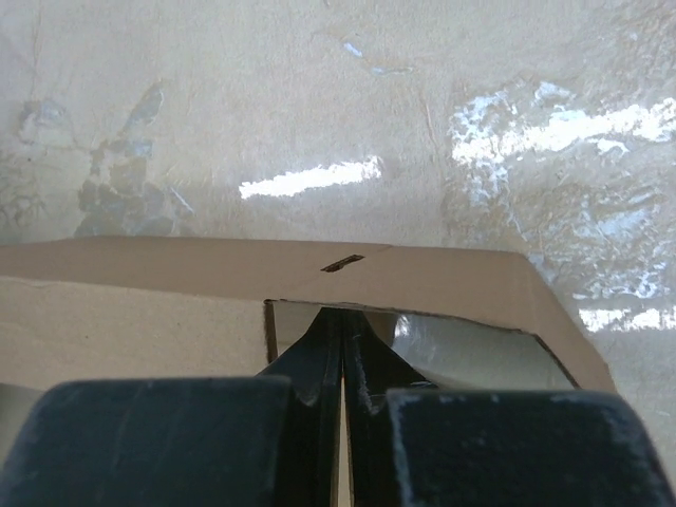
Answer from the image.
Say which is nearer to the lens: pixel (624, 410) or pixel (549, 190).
Pixel (624, 410).
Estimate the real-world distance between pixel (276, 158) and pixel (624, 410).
0.178 meters.
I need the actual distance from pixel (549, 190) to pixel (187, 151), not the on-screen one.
0.168 meters.
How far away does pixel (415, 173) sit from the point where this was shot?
0.168 meters.
